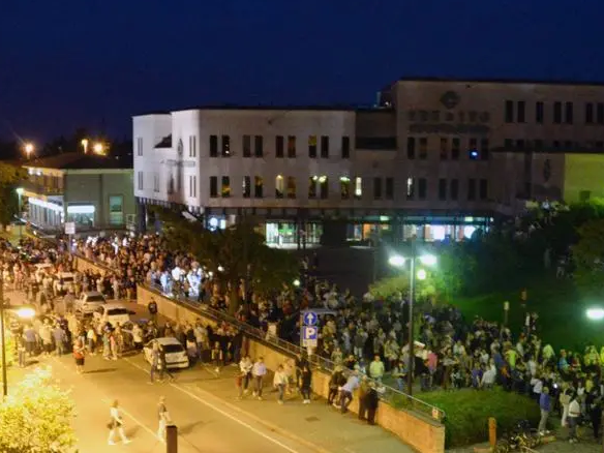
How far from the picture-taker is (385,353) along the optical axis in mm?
25506

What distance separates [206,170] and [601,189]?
84.3 ft

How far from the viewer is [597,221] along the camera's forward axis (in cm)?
3103

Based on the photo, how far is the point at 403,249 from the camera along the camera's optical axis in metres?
42.4

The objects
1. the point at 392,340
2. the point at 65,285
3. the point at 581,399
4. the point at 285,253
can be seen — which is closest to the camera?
the point at 581,399

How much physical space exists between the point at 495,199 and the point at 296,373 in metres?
37.3

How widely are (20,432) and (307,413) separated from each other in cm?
1229

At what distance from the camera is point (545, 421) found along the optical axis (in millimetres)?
20347

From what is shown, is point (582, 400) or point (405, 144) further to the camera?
point (405, 144)

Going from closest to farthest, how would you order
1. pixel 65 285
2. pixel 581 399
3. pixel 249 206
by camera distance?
pixel 581 399 → pixel 65 285 → pixel 249 206

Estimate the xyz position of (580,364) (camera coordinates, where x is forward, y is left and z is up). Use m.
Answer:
(23.96, -7.69, -3.82)

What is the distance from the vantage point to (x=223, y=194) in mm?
59507

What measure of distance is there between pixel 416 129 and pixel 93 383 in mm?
37957

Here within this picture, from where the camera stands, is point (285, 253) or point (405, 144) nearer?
point (285, 253)

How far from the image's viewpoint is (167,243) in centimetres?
4332

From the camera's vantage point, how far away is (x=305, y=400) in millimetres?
24501

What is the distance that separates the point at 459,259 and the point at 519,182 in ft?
63.9

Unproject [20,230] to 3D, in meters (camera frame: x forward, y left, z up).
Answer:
(69.35, 23.04, -0.29)

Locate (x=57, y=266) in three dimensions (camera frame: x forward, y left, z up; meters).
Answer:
(44.08, 12.69, -2.06)

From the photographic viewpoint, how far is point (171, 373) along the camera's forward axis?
27.5 metres

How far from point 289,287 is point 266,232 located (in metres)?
26.2

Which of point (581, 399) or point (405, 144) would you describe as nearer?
point (581, 399)

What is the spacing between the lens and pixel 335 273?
47976 millimetres
